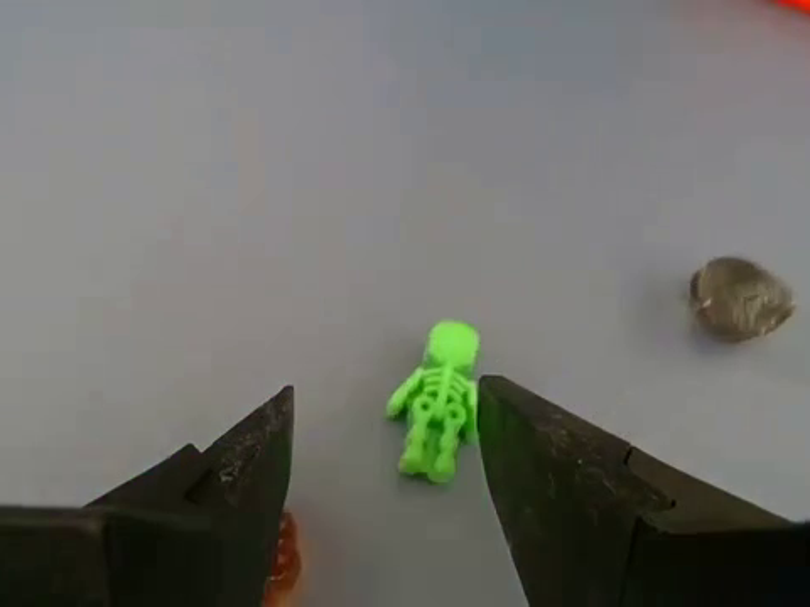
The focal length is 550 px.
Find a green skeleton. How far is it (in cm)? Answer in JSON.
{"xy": [437, 393], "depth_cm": 11.7}
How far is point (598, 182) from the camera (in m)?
0.168
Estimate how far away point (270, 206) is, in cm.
15.7
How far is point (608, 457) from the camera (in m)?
0.070
